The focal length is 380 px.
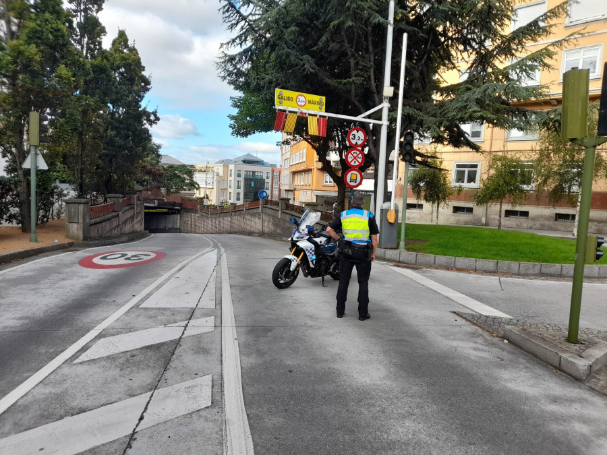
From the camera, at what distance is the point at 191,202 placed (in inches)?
2212

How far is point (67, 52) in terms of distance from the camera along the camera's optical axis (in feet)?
45.1

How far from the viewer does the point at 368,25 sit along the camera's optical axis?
1338 cm

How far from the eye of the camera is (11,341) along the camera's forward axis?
4.25 metres

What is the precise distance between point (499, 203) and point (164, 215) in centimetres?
4600

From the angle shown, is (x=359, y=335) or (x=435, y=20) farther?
(x=435, y=20)

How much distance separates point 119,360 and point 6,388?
0.90 m

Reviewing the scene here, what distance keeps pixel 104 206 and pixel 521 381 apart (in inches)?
662

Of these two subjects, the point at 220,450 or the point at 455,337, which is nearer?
the point at 220,450

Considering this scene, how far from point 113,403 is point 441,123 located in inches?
500

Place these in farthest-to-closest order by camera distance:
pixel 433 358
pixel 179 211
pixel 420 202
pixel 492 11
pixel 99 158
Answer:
pixel 179 211, pixel 420 202, pixel 99 158, pixel 492 11, pixel 433 358

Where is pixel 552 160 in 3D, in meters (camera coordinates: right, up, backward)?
(11.99, 3.21, -18.19)

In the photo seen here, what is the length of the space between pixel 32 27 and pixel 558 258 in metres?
16.8

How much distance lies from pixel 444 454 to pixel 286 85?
561 inches

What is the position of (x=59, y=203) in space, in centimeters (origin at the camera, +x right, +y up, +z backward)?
(-1171, 116, -1809)

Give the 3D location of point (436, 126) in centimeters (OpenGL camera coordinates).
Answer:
(432, 329, -1230)

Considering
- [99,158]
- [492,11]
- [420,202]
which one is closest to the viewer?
[492,11]

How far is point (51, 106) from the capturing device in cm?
1352

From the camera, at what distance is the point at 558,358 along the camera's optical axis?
4051 millimetres

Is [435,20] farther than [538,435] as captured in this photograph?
Yes

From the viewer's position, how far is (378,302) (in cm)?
654

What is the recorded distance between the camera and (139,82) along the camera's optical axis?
25.7 metres

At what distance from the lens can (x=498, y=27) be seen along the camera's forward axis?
13.8 meters
